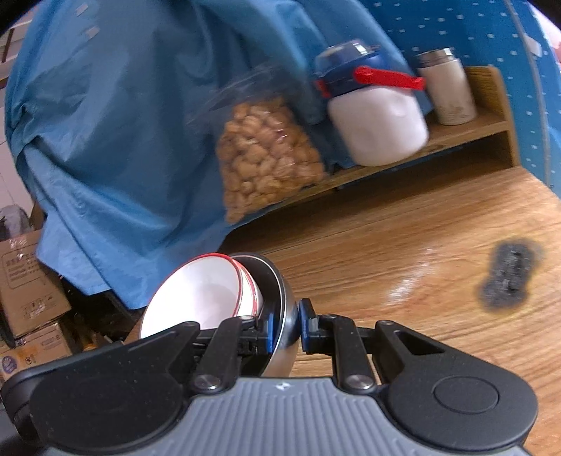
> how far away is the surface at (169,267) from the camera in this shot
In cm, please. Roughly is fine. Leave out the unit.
51
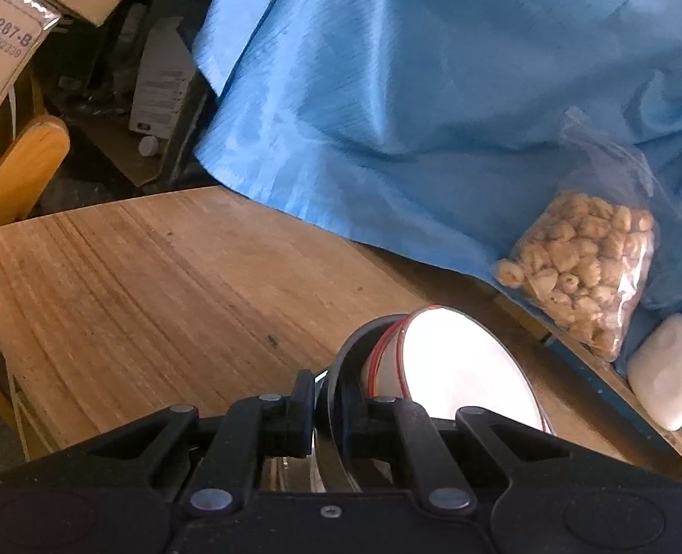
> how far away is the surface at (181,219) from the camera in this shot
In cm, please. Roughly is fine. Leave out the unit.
30
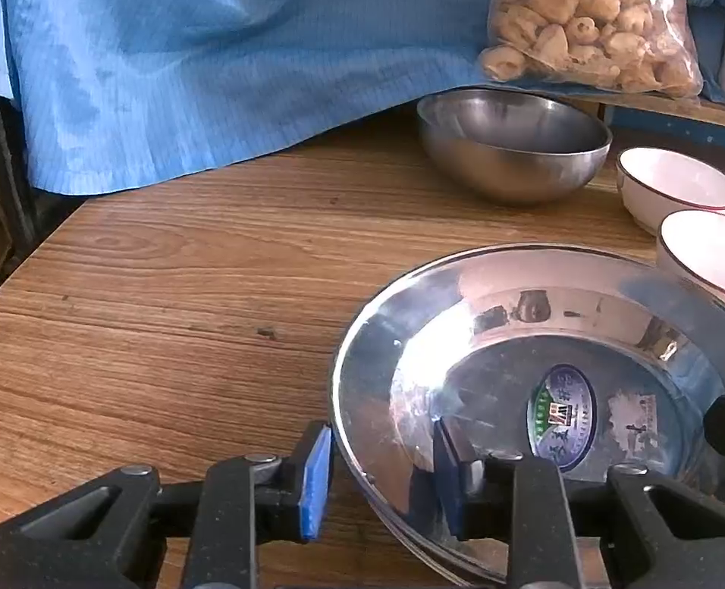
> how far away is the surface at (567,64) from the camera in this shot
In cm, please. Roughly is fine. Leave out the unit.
32
